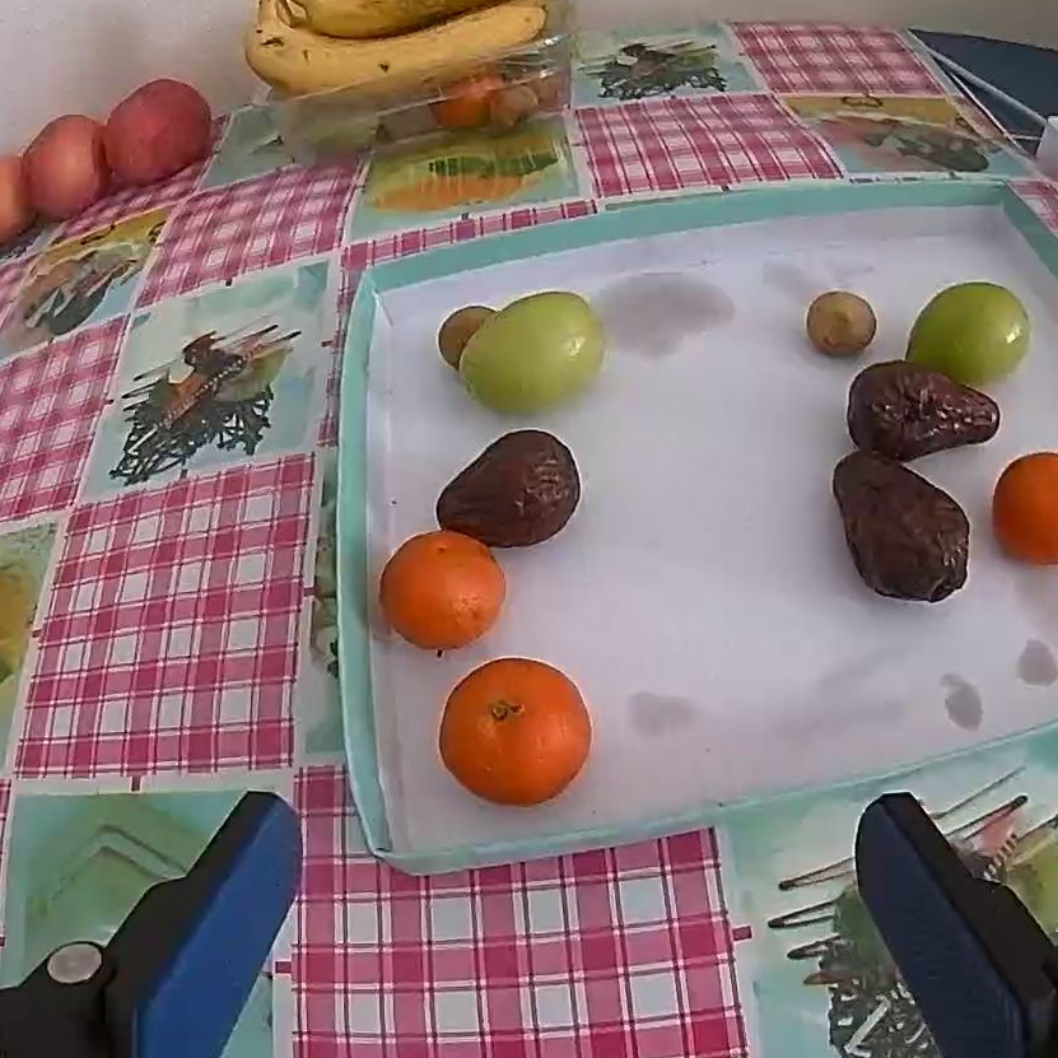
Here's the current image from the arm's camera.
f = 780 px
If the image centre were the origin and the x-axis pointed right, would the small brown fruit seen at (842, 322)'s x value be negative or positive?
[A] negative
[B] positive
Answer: B
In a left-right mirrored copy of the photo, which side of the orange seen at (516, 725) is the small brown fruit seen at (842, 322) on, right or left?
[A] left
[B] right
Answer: A
